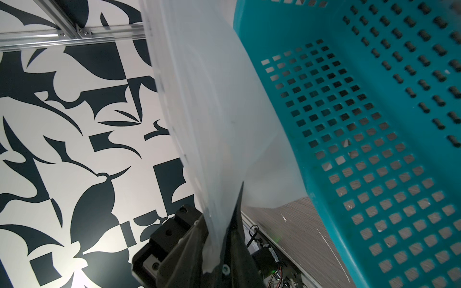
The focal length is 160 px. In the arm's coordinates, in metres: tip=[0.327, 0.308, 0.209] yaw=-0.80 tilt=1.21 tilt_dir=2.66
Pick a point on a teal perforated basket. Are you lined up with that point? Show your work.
Teal perforated basket: at (357, 64)
Going straight down, the gripper lands at: (392, 160)
Offset right in the image: about -0.081 m
Offset up in the image: about 0.044 m
Image right, in the arm's axes = (cos(yaw), sin(yaw)) = (cos(-0.80), sin(-0.80)) = (0.697, -0.717)
Image up, in the arm's axes = (-sin(yaw), cos(yaw)) = (0.717, 0.697)
Move = offset right * image right + offset up * image up = -0.081 * (0.697, -0.717) + 0.044 * (0.717, 0.697) = (-0.025, 0.089) m
Goal = tip + move = (0.327, 0.308) + (-0.025, 0.089) = (0.302, 0.397) m
Distance to move = sqrt((-0.025)^2 + 0.089^2) = 0.092 m
Lined up (within 0.02 m)? 0.092 >= 0.02, so no
